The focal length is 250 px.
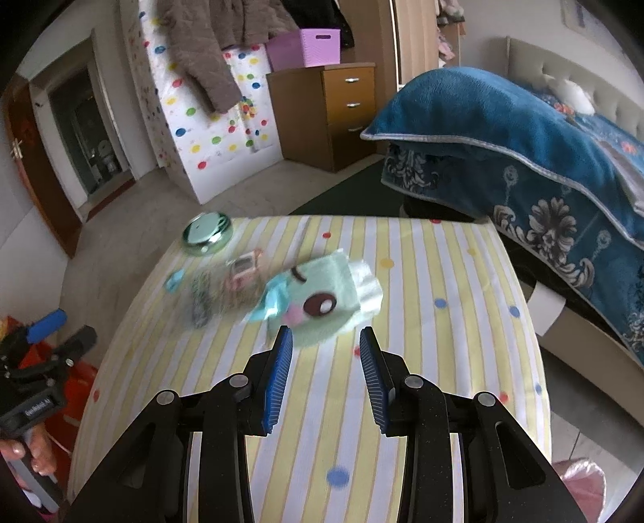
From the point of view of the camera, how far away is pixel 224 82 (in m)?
0.79

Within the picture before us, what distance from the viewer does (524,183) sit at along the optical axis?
255 millimetres

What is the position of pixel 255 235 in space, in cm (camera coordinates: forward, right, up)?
(28.7, -8.3, 4.5)

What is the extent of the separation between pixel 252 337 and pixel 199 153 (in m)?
1.25

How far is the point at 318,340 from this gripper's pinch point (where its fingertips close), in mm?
61

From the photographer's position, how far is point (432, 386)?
72mm

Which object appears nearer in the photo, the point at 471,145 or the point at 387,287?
the point at 387,287

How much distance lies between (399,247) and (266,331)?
0.512ft

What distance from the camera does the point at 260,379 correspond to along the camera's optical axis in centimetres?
8.1

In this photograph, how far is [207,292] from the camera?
8.91 inches

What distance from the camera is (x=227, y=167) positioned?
3.992 ft

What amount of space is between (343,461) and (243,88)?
1.49 metres

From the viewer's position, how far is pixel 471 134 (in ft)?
0.77

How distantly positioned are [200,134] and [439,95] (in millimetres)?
1187

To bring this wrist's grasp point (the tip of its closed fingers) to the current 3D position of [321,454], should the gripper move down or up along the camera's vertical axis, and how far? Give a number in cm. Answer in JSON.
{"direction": "down", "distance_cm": 8.2}

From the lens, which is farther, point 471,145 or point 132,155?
point 132,155

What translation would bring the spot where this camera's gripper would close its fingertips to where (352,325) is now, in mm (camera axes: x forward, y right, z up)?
(63, 20, -4)

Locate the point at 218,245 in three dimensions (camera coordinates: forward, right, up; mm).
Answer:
(275, -127, 33)

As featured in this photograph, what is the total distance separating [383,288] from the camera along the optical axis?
218mm

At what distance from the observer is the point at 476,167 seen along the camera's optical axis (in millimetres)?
306

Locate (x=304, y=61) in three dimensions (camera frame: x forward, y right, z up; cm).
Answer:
(85.8, -10.2, 101.1)

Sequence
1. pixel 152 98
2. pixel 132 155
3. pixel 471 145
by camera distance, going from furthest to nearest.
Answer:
pixel 132 155, pixel 152 98, pixel 471 145

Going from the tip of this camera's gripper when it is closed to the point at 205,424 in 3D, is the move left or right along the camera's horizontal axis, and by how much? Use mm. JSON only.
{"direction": "left", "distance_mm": 35}

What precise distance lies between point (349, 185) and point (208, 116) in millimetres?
816

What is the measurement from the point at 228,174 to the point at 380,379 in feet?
4.67

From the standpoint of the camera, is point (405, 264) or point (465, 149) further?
point (465, 149)

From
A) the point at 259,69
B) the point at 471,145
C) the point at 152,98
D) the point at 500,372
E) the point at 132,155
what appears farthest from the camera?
the point at 132,155
